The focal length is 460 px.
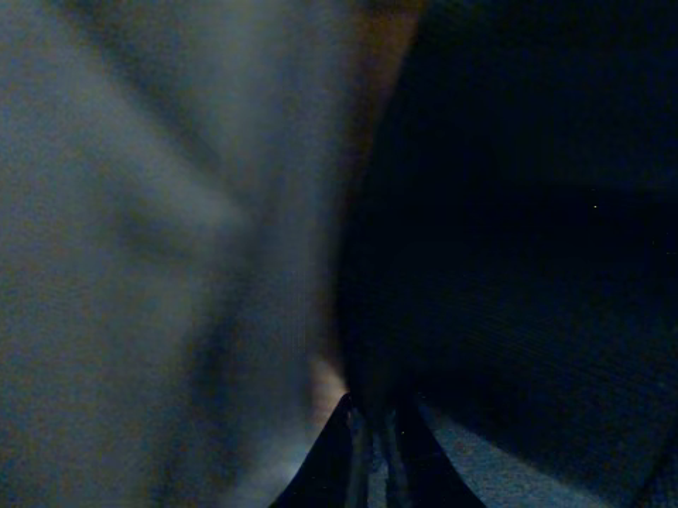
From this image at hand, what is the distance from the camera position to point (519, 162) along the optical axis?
0.269ft

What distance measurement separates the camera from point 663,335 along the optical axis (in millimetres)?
76

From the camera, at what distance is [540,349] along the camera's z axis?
0.275 feet

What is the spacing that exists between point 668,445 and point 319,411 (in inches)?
2.82

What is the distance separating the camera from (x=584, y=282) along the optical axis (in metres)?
0.080

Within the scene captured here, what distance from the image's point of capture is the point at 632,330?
0.078 metres

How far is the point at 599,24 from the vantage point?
0.236 ft

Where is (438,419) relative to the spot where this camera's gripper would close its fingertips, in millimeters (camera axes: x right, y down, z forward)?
(14, 0, -2)

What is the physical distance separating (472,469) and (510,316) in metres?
0.035

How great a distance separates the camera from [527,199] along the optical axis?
0.082 meters

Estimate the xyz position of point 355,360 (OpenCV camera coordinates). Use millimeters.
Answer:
(4, 23, 99)

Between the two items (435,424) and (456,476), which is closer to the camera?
(456,476)

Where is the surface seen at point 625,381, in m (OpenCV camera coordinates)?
(0.052, 0.023, 0.079)

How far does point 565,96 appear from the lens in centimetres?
7.7

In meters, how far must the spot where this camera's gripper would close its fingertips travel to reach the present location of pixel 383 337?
0.017

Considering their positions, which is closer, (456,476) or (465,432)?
(456,476)

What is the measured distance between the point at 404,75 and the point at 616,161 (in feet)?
0.136

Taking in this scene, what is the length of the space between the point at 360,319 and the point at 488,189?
1.47 inches

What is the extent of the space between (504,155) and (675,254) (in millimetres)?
34

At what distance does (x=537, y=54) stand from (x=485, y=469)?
8.1 centimetres

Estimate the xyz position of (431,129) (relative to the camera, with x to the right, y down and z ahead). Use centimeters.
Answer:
(1.8, -2.4, 8.6)

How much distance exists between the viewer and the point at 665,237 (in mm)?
74
